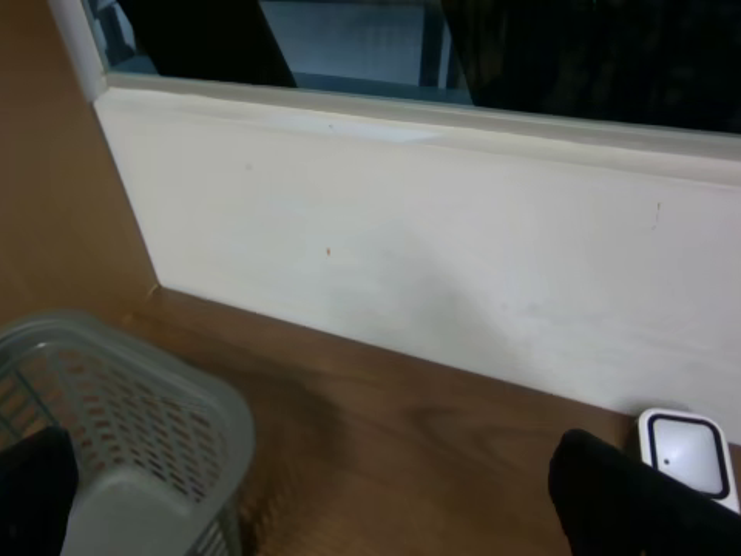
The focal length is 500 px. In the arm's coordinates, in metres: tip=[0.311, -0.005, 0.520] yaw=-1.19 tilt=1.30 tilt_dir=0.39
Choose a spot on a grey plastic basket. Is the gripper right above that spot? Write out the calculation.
Grey plastic basket: at (156, 419)
Spot straight below the gripper: below the image
Offset right in the image ≈ -0.169 m
Offset up in the image ≈ 0.236 m
Image right, in the arm's axes = (cos(yaw), sin(yaw)) = (cos(-1.19), sin(-1.19)) = (0.372, -0.928)
Image up, in the arm's axes = (-sin(yaw), cos(yaw)) = (0.928, 0.372)
Move = offset right × image right + offset up × image up = -0.169 × (0.372, -0.928) + 0.236 × (0.928, 0.372) = (0.156, 0.245) m
Goal = tip + move = (0.311, -0.005) + (0.156, 0.245) = (0.467, 0.240) m
Length of the move = √(0.156² + 0.245²) = 0.290 m
Lined up (within 0.02 m)? 0.290 ≥ 0.02, so no
